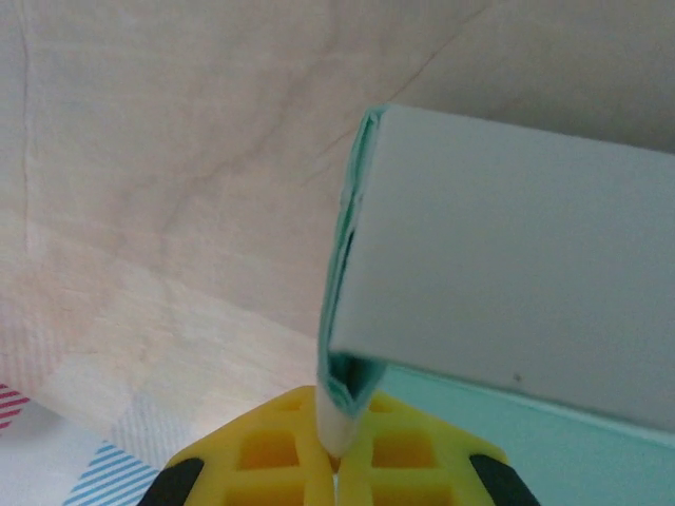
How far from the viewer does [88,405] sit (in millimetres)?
319

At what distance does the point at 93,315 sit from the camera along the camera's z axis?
0.189 meters

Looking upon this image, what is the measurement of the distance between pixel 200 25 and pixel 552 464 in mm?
174

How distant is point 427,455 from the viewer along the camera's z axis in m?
0.066

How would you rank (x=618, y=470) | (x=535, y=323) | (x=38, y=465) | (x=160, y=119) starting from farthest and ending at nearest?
(x=38, y=465), (x=618, y=470), (x=160, y=119), (x=535, y=323)

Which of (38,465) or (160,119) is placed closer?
(160,119)

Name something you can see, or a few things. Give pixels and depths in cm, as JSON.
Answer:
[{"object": "paper box", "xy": [506, 265], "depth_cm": 5.4}]

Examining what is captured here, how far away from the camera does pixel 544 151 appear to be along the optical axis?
5.8 centimetres

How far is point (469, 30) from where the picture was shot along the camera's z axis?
0.213 feet

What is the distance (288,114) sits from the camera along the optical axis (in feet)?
0.279

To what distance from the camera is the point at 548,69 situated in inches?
2.58

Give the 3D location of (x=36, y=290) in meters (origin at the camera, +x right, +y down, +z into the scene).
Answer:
(-0.135, 0.017, 0.188)

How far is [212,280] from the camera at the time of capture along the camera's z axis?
0.139 meters

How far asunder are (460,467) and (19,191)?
0.496ft

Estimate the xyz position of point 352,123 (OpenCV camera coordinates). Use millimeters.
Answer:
(4, -26, 82)

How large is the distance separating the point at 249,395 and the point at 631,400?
18.0cm

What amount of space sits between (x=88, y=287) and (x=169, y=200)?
0.082 meters

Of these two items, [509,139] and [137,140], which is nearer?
[509,139]
